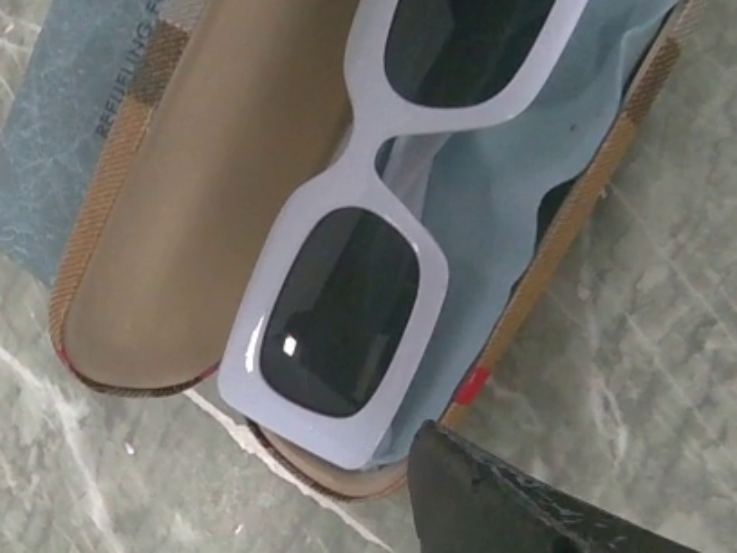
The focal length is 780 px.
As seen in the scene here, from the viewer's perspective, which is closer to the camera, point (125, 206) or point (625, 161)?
point (125, 206)

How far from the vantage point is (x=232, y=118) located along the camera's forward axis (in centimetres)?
16.9

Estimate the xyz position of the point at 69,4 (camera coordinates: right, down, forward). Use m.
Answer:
(-0.082, -0.075, 0.208)

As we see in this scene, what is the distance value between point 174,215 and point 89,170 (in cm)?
5.0

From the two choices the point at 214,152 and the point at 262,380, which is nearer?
the point at 214,152

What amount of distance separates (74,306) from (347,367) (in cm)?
6.5

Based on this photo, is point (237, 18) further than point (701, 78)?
No

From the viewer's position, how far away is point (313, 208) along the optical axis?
0.186m

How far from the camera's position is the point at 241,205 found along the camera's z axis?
183mm

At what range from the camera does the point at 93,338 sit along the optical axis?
17.0cm

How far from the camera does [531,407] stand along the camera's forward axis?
203 mm

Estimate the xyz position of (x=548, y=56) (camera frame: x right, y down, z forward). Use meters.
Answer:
(0.035, -0.044, 0.173)

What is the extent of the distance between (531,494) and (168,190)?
9.8 cm

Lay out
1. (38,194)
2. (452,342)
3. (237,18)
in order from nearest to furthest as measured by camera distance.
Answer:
(237,18) → (452,342) → (38,194)

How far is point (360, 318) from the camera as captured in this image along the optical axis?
18.5cm

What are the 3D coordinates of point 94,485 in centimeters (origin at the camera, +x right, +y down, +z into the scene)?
(-9.0, 6.9, 24.2)

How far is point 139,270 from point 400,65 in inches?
2.86

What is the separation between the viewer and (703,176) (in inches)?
7.65

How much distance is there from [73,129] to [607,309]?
145 millimetres

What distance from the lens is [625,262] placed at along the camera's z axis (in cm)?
19.8

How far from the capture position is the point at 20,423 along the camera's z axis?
9.92 inches

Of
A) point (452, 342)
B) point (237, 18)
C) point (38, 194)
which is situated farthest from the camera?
point (38, 194)

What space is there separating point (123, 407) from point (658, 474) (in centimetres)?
15.1
